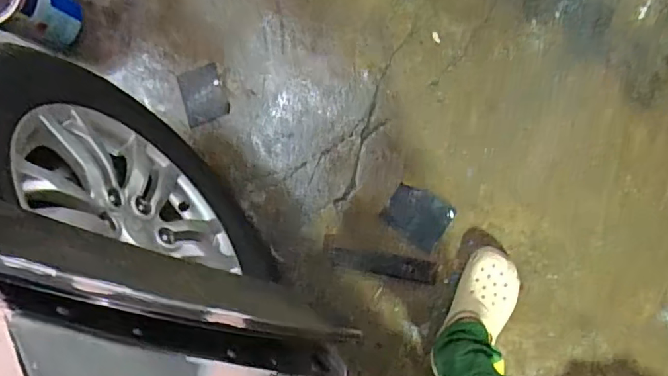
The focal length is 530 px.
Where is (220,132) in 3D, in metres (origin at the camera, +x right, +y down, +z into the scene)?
(-0.284, -0.138, 1.321)

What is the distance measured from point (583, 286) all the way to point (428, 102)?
1.691 feet

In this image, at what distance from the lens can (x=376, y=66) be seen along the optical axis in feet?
4.08

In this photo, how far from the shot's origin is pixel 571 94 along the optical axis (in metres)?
1.16

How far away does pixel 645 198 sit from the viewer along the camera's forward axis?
1101 mm

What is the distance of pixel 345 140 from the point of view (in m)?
1.24

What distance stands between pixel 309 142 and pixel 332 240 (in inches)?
9.40

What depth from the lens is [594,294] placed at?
3.621 ft

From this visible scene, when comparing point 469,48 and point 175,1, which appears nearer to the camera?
point 469,48

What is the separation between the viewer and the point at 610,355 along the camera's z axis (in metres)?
1.09

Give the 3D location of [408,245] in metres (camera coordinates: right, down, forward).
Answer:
(0.167, 0.128, 1.180)

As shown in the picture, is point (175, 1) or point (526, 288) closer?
point (526, 288)

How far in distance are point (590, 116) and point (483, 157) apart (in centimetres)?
24.7

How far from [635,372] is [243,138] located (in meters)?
1.01

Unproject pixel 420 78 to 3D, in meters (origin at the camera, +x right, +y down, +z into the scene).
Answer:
(0.199, -0.251, 1.208)

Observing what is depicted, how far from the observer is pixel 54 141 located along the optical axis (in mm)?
854

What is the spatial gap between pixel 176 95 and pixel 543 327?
1029 millimetres

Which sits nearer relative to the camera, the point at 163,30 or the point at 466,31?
the point at 466,31

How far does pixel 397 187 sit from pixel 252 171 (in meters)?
0.35

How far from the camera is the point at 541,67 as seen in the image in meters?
1.17

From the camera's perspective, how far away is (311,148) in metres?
1.25
